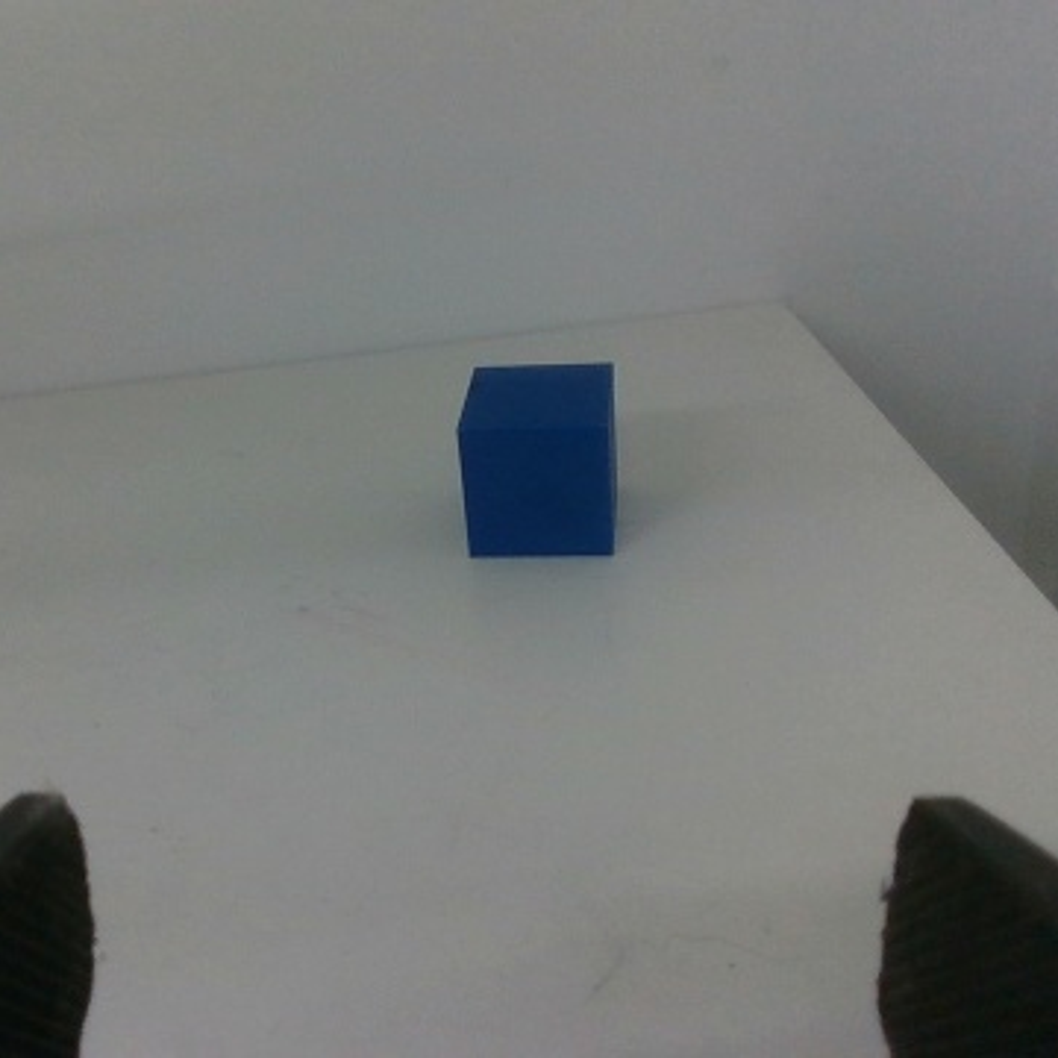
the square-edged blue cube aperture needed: 5 cm
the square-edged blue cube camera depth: 43 cm
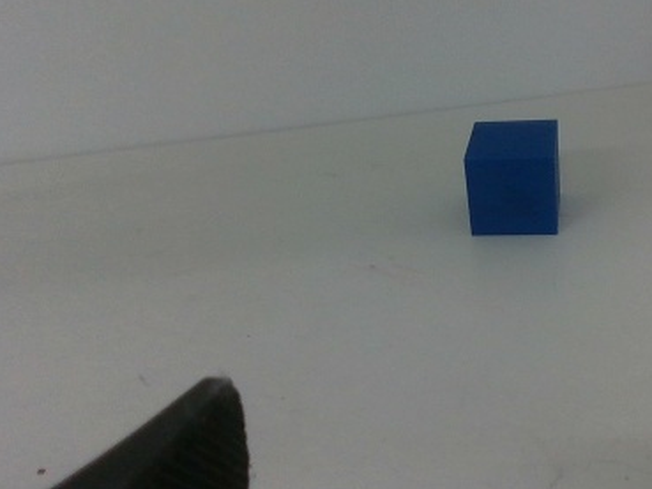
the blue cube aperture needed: 5 cm
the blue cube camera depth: 43 cm
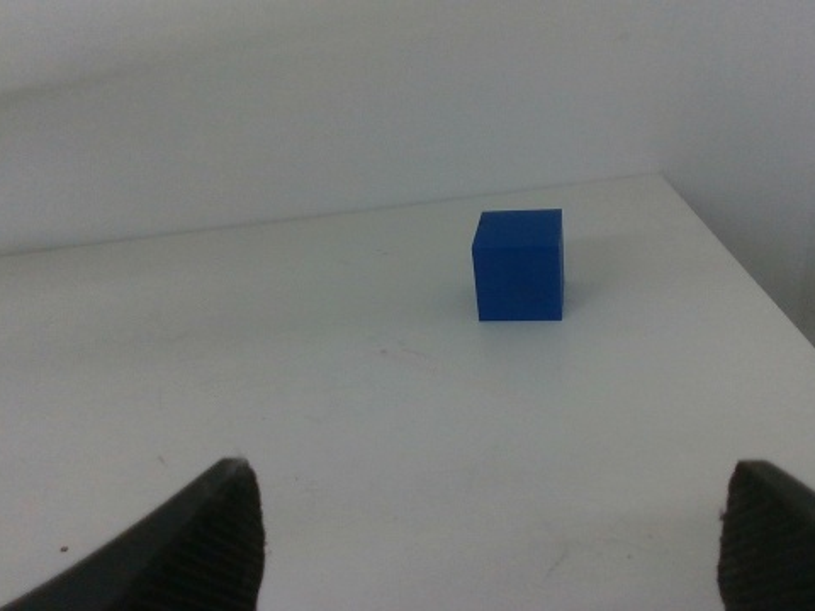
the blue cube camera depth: 43 cm
